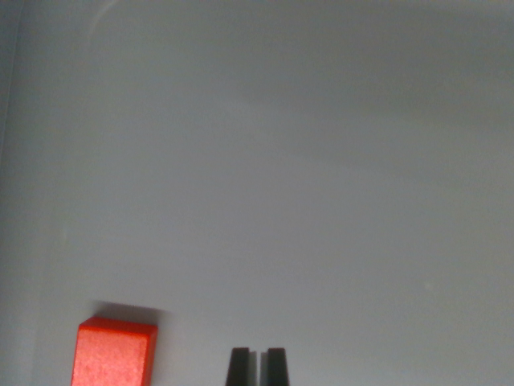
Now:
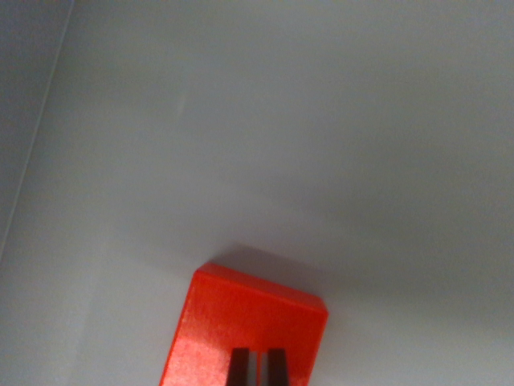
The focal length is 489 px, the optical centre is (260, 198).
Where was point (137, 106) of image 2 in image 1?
[39, 241]
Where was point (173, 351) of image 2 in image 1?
[74, 368]
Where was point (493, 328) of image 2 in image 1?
[243, 326]
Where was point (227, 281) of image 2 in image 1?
[95, 328]
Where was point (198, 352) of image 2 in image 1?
[86, 366]
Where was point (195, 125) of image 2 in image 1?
[72, 245]
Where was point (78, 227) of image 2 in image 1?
[19, 310]
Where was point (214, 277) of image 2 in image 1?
[88, 327]
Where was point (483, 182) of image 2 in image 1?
[225, 252]
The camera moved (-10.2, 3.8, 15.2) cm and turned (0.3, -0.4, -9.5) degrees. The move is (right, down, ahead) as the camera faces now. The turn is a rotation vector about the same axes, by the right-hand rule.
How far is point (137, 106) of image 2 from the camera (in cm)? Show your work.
In image 1: (39, 241)
Lens distortion: small
Without the rotation = (39, 241) rotated by (-0.3, 0.4, 9.5) degrees = (39, 207)
Disparity in y = 207 − 106 = 101 px
Pixels from centre = 207 − 198 = 9 px
Depth = (focal length × move down − pixels from centre × move ahead) ÷ disparity = (489 × 3.8 − 9 × 15.2) ÷ 101 = (1858.2 − 136.8) ÷ 101 = 1721.4 ÷ 101 = 17.0 cm
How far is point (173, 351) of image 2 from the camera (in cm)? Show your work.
In image 1: (74, 368)
Lens distortion: small
Without the rotation = (74, 368) rotated by (-0.3, 0.4, 9.5) degrees = (52, 338)
Disparity in x = 52 − 173 = -121 px
Pixels from centre = 52 − 260 = -208 px
Depth = (focal length × move right − pixels from centre × move ahead) ÷ disparity = (489 × (-10.2) − (-208) × 15.2) ÷ (-121) = (-4987.8 − (-3161.6)) ÷ (-121) = -1826.2 ÷ (-121) = 15.1 cm
